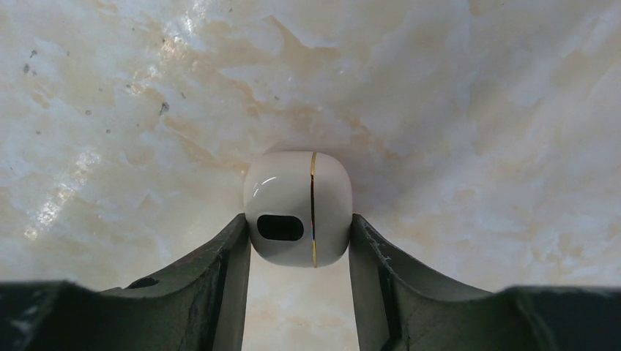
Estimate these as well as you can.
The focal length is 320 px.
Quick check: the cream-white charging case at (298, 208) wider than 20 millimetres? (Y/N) Y
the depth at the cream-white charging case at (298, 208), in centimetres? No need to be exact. 13
